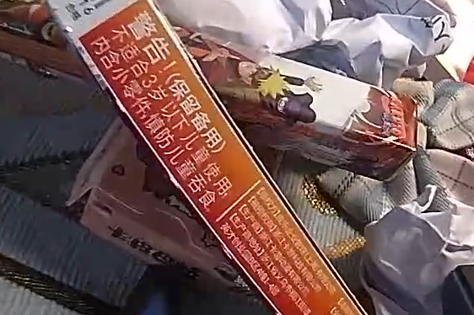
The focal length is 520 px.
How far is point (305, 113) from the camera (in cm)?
12.4
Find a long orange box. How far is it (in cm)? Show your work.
Position in the image: (230, 152)
Edge pixels: (172, 181), (241, 135)
Span in the image = √((241 - 172)² + (181 - 135)²) = 83 px
Physical span ≈ 1.7 cm
Depth = focal length × physical span / span in the image = 520 × 1.7 / 83 = 10.7 cm
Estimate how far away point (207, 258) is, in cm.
12.5
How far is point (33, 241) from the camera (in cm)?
11.3
